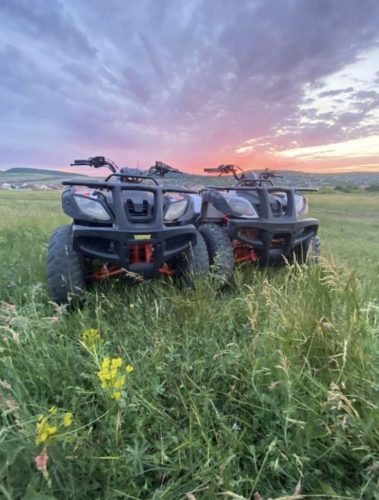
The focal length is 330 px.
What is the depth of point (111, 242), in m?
2.077
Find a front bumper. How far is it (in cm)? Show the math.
Location: (131, 244)
Edge pixels: (72, 243), (195, 244)
Span in the image = √((195 - 72)² + (244 - 243)²) = 123 px
Physical span ≈ 76.6 cm
Distance = focal length × physical span / span in the image = 330 × 76.6 / 123 = 205.5 cm
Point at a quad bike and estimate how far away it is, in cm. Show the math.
Location: (123, 230)
Edge pixels: (49, 248), (194, 213)
Span in the image = √((194 - 49)² + (248 - 213)²) = 149 px
Physical span ≈ 97.4 cm
Distance = focal length × physical span / span in the image = 330 × 97.4 / 149 = 215.7 cm
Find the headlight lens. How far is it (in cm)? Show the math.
Location: (91, 207)
Edge pixels: (73, 196), (109, 219)
Span in the image = √((109 - 73)² + (219 - 196)²) = 43 px
Physical span ≈ 27.0 cm
Distance = focal length × physical span / span in the image = 330 × 27.0 / 43 = 207.2 cm
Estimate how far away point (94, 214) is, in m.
2.097
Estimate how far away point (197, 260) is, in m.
2.422
